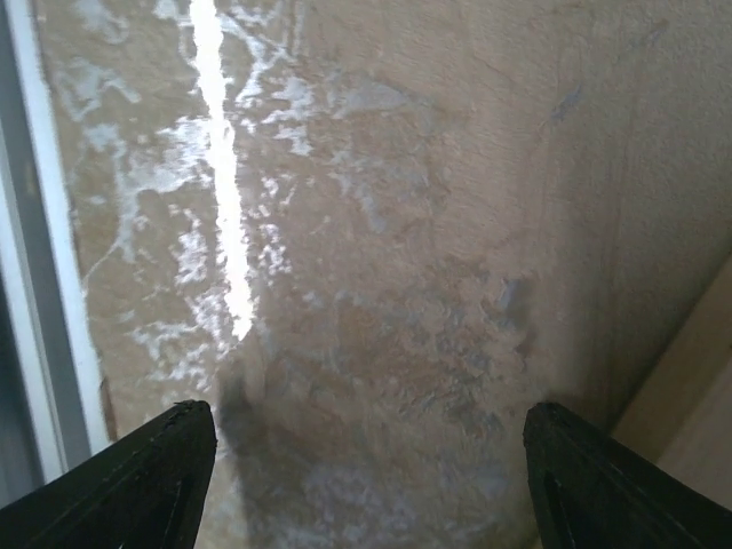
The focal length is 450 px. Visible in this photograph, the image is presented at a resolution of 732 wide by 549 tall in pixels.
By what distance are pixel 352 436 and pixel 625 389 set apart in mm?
61

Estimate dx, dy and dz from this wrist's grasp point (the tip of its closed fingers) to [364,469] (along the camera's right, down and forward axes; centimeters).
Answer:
(-0.1, 1.3, 0.8)

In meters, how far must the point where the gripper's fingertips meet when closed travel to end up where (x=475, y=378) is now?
0.025

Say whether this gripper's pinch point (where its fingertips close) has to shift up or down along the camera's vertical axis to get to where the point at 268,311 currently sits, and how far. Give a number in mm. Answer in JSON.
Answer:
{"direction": "up", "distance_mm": 24}

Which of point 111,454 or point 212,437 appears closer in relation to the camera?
point 111,454

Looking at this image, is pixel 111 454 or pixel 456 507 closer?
pixel 111 454

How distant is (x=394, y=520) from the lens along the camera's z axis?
105 mm

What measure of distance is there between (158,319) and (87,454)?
0.130 feet

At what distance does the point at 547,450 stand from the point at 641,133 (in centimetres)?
6.6

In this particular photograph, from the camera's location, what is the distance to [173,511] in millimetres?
84

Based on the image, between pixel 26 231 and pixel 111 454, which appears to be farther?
pixel 26 231

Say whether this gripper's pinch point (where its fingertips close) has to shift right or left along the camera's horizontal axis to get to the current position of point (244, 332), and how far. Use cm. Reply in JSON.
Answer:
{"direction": "left", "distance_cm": 2.8}

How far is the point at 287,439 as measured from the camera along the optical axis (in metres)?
0.104

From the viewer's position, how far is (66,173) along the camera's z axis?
100 millimetres

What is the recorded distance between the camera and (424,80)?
91 mm

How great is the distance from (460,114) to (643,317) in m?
0.057

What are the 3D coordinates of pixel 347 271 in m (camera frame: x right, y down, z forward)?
(-0.004, 0.000, 0.098)

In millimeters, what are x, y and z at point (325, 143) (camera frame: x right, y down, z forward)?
(-9, -27, 94)

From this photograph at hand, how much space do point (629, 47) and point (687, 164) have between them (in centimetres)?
2.6

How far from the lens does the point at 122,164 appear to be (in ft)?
0.324

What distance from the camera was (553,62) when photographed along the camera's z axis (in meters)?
0.088

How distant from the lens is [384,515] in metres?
0.105

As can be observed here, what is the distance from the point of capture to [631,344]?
0.094m

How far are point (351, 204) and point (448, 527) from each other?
0.078 metres

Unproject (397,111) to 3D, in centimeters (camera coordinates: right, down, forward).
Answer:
(0.6, -3.3, 9.2)
